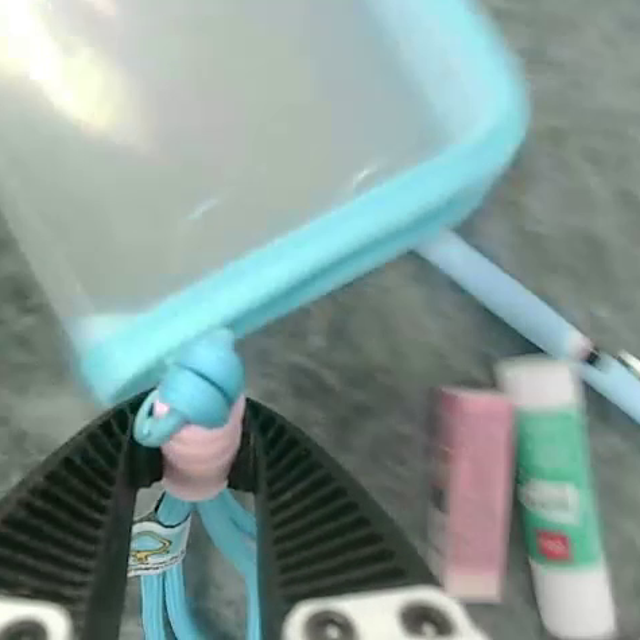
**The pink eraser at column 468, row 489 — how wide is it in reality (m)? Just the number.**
0.019

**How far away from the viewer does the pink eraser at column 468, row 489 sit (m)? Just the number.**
0.170

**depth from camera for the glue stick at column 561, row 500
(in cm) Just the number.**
17.1

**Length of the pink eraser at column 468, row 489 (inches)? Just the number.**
2.3

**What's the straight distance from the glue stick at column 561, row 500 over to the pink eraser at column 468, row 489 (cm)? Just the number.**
2.7

